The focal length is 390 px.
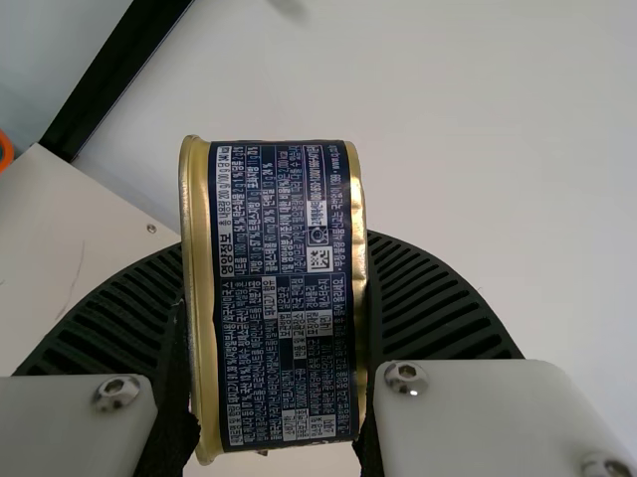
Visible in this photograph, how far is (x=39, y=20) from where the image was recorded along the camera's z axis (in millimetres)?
419

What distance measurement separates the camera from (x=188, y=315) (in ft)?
0.320

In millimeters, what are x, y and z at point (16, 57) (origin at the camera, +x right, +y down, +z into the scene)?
(-348, -202, 443)

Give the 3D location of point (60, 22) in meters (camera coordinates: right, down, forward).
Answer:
(-0.283, -0.230, 0.420)

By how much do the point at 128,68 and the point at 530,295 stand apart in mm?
706

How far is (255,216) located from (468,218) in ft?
1.901

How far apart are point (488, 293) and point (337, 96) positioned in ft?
1.465

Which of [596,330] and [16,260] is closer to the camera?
[16,260]

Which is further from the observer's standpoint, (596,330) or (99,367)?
(596,330)

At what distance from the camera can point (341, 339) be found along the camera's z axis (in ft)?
0.340

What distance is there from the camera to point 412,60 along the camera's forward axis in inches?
18.50

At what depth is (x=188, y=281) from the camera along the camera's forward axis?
9.8cm

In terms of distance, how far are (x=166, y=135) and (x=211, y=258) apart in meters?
0.472

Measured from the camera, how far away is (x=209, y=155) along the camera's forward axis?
0.328 ft

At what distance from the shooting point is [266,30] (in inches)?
17.49

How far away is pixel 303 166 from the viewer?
102mm
